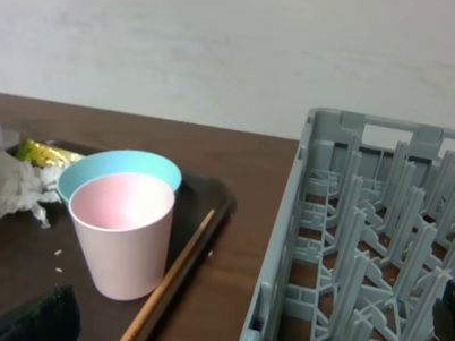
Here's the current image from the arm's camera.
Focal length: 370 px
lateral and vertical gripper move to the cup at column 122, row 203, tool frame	10.8 centimeters to the left, 7.3 centimeters down.
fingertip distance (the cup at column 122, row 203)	23.5 centimeters.
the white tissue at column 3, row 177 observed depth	37.5 centimeters.
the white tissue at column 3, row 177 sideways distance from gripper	25.7 centimeters to the left.
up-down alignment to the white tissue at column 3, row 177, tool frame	8.2 centimeters down.
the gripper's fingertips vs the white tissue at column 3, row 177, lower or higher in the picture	Lower.
